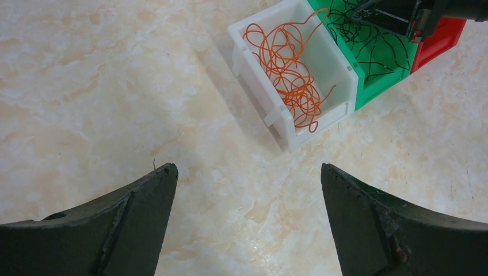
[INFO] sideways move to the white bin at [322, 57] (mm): 105 to the right
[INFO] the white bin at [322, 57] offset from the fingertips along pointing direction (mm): 234
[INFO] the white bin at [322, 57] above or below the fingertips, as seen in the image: above
